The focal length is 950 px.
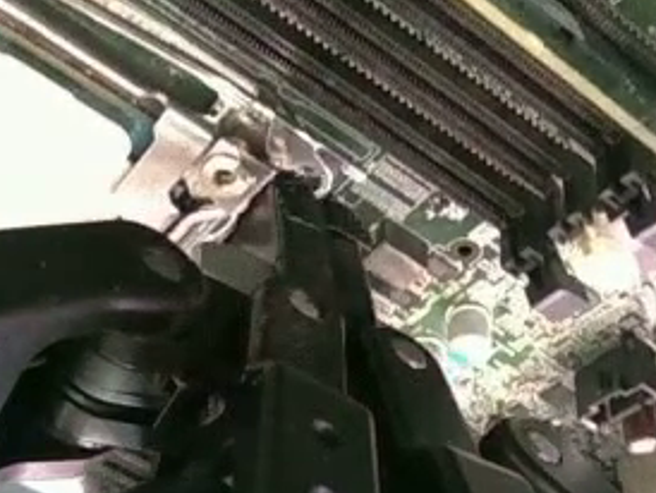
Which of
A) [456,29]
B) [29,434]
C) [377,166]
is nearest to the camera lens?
[29,434]

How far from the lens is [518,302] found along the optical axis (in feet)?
0.597

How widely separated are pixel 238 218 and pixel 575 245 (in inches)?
2.16

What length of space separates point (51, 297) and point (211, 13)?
66 mm

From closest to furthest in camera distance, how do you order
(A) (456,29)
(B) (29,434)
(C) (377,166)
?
(B) (29,434) → (A) (456,29) → (C) (377,166)

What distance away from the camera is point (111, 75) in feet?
0.497

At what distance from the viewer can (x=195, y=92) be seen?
155 millimetres

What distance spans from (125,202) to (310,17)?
48 mm

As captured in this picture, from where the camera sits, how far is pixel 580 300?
154 millimetres

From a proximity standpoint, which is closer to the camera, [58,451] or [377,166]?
[58,451]

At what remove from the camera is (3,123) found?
15.4cm

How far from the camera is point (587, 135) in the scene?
0.490ft

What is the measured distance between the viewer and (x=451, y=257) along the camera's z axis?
176 mm

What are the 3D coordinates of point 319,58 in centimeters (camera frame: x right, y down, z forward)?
(-0.2, -2.9, 14.8)

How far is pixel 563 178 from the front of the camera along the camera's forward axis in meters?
0.155

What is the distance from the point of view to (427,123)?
156 mm

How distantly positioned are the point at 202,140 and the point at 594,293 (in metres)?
0.068

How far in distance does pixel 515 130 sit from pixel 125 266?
71mm

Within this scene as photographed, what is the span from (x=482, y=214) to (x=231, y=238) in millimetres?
43

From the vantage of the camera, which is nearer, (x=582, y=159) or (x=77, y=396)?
(x=77, y=396)

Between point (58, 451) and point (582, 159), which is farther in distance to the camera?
point (582, 159)

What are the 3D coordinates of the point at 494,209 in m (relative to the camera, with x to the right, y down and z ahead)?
(0.027, -0.006, 0.162)

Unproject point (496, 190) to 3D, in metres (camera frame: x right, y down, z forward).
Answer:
(0.027, -0.009, 0.159)
